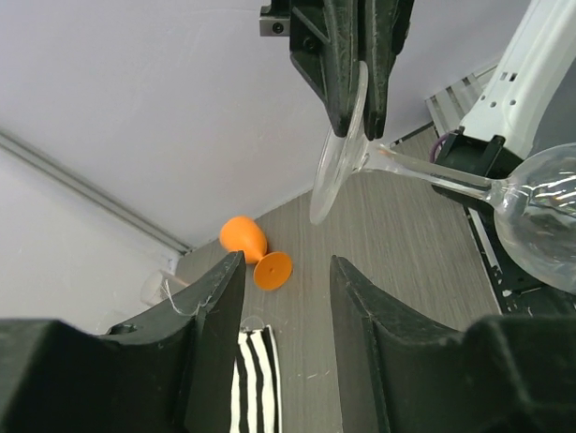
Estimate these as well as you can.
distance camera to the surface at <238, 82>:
26.0 inches
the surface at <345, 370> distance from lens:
4.2 inches
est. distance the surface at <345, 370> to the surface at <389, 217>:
20.1 inches
